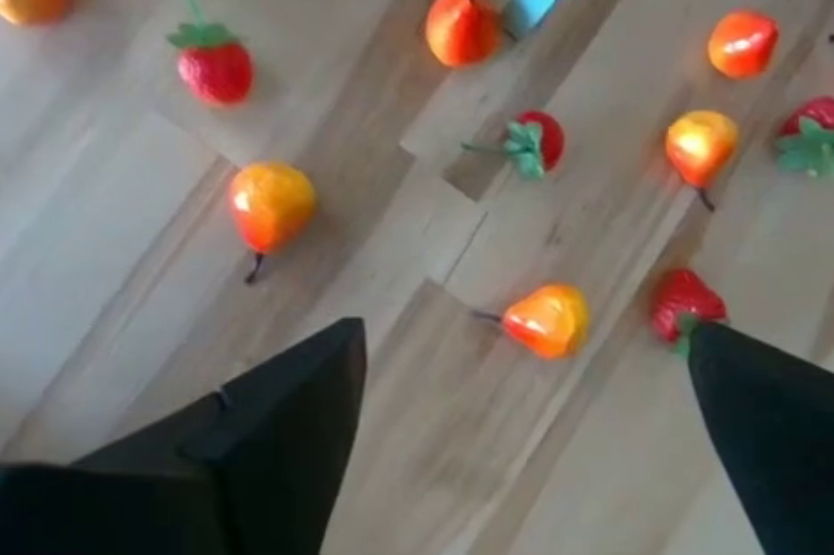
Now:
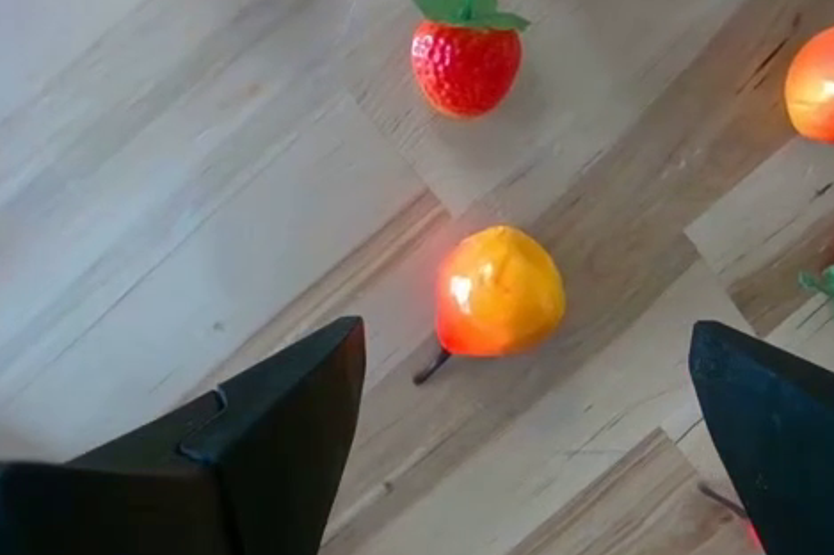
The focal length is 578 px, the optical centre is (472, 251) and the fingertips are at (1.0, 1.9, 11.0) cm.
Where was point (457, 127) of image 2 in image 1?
[228, 112]
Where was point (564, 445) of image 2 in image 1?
[365, 304]
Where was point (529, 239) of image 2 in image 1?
[285, 165]
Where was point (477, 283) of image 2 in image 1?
[252, 195]
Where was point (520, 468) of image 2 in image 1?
[338, 326]
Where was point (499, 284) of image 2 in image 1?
[264, 190]
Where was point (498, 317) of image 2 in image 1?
[274, 212]
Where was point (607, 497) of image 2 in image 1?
[408, 334]
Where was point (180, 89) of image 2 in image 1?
[40, 134]
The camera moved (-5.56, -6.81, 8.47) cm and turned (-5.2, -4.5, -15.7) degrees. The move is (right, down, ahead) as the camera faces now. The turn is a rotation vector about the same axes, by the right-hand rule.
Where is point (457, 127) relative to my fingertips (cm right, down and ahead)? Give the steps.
Same point in image 1: (228, 112)
Lens distortion: small
Corrected for the turn = (228, 112) rotated by (5.2, 4.5, 15.7) degrees = (326, 5)
Disparity in x = 326 - 457 = -131 px
Pixels from centre = 326 - 472 = -146 px
Depth = (focal length * move right - pixels from centre * move ahead) / disparity = (578 * (-5.56) - (-146) * 8.47) / (-131) = (-3213.68 - (-1236.62)) / (-131) = -1977.06 / (-131) = 15.1 cm
Right of the camera = (x - centre x) * depth / focal length = (457 - 472) * 15.1 / 578 = -0.4 cm
Down from the camera = (y - centre y) * depth / focal length = (127 - 251) * 15.1 / 578 = -3.2 cm
Offset = (right, down, depth) - fingertips = (-0.4, -3.2, 15.1) - (1.0, 1.9, 11.0) = (-1.4, -5.1, 4.1) cm
Would the fingertips close on that exact spot? no
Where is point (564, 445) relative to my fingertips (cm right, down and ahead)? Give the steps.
Same point in image 1: (365, 304)
Lens distortion: small
Corrected for the turn = (365, 304) rotated by (5.2, 4.5, 15.7) degrees = (408, 227)
Disparity in y = 227 - 445 = -218 px
Pixels from centre = 227 - 251 = -24 px
Depth = (focal length * move down - pixels from centre * move ahead) / disparity = (578 * (-6.81) - (-24) * 8.47) / (-218) = (-3936.18 - (-203.28)) / (-218) = -3732.9 / (-218) = 17.1 cm
Right of the camera = (x - centre x) * depth / focal length = (564 - 472) * 17.1 / 578 = 2.7 cm
Down from the camera = (y - centre y) * depth / focal length = (445 - 251) * 17.1 / 578 = 5.7 cm
Offset = (right, down, depth) - fingertips = (2.7, 5.7, 17.1) - (1.0, 1.9, 11.0) = (1.7, 3.8, 6.1) cm
Would the fingertips close on that exact spot? no
